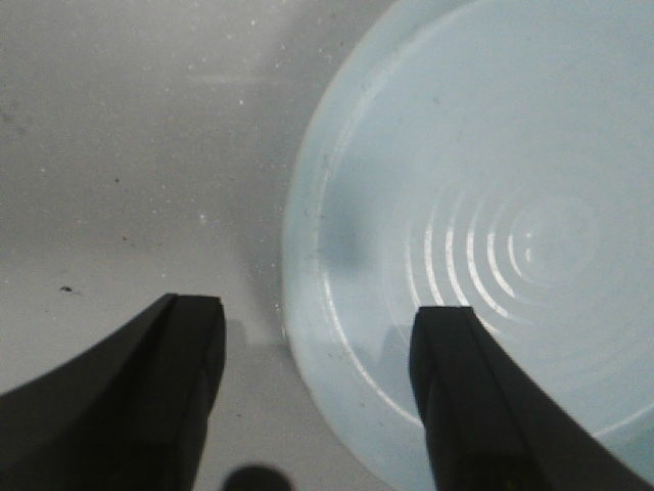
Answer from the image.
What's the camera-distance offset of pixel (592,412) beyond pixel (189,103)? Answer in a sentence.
Seen from the camera, pixel (592,412) lies further off than pixel (189,103) by about 0.038 m.

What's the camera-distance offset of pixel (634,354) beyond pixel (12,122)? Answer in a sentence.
Seen from the camera, pixel (634,354) lies further off than pixel (12,122) by about 0.041 m.

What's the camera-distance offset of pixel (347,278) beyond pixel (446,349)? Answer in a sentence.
Seen from the camera, pixel (347,278) lies further off than pixel (446,349) by about 0.062 m.

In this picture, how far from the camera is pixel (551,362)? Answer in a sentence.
The estimated depth of pixel (551,362) from the camera is 0.174 m.

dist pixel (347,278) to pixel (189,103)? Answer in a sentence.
As the crow flies, pixel (347,278) to pixel (189,103) is 0.071 m.

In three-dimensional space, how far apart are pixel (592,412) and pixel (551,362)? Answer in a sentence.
Measured point to point, pixel (592,412) and pixel (551,362) are 0.027 m apart.

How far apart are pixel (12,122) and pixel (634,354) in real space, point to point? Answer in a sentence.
From pixel (12,122) to pixel (634,354) it is 0.212 m.

